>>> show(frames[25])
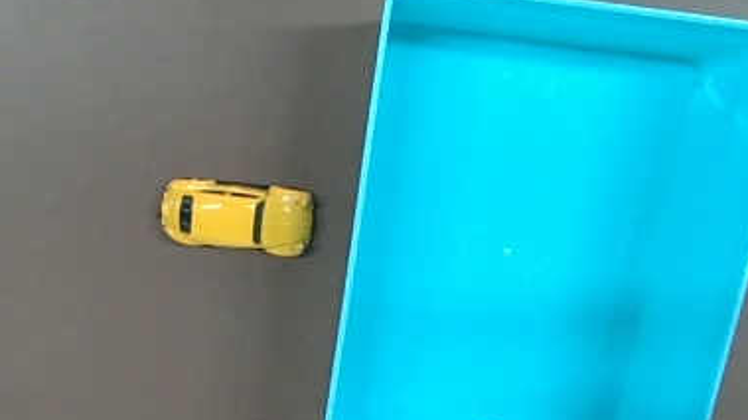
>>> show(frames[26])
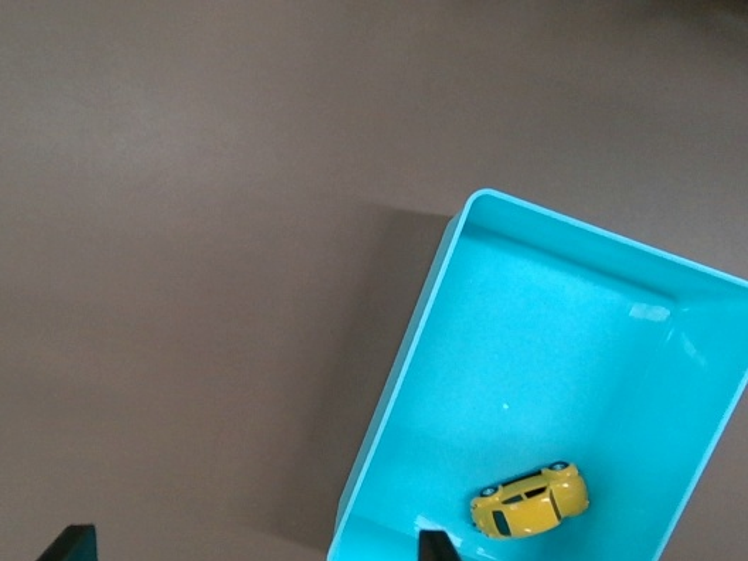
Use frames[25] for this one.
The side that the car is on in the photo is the left.
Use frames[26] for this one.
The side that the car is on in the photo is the right.
